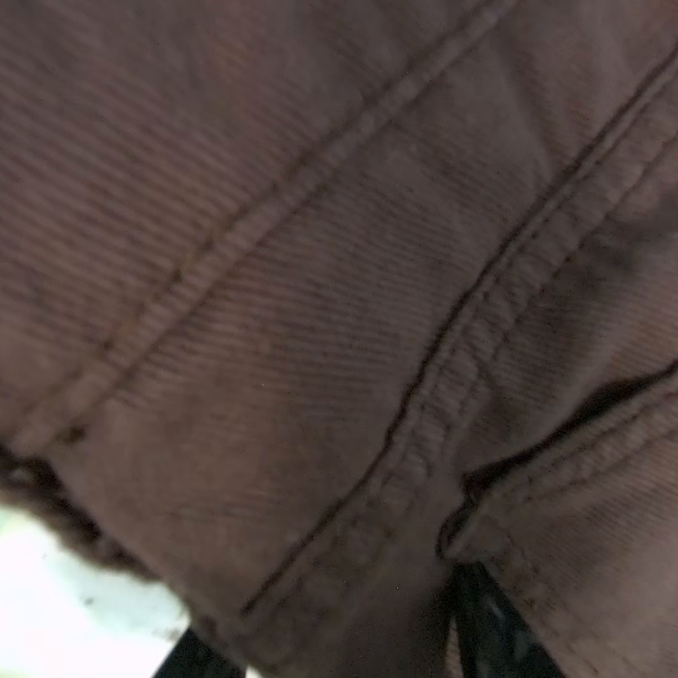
| gap fingertips the brown cloth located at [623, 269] | 8.6 cm |
